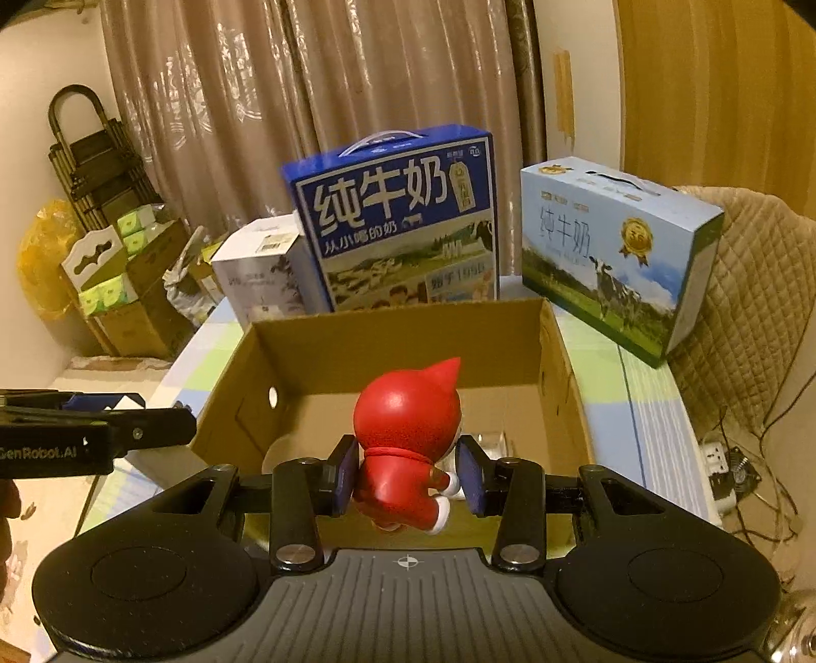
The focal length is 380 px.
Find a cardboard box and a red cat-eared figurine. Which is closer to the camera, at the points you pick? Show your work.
Cardboard box: at (621, 249), depth ≈ 40.0 cm
Red cat-eared figurine: at (409, 413), depth ≈ 12.8 cm
Compare the depths: 12.8 < 40.0
Closer: red cat-eared figurine
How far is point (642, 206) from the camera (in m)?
0.351
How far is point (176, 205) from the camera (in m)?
1.563
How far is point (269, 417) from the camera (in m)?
0.443
